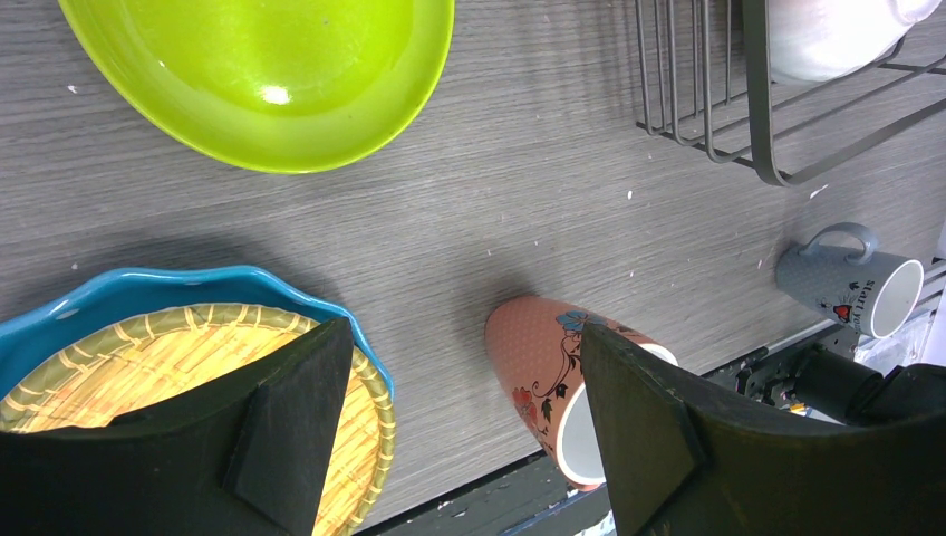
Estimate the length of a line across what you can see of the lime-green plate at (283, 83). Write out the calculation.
Physical size ~ 12.9 cm
Edge pixels: (114, 86), (434, 86)
Apparent size = 434 - 114 = 320 px
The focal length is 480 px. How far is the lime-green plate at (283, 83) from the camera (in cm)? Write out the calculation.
Distance = focal length * physical size / apparent size = 480 * 12.9 / 320 = 19.4 cm
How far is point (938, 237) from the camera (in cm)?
59.2
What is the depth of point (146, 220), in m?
0.21
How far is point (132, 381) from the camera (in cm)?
20.7
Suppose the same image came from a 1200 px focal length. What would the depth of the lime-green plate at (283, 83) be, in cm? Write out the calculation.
Distance = focal length * physical size / apparent size = 1200 * 12.9 / 320 = 48.4 cm
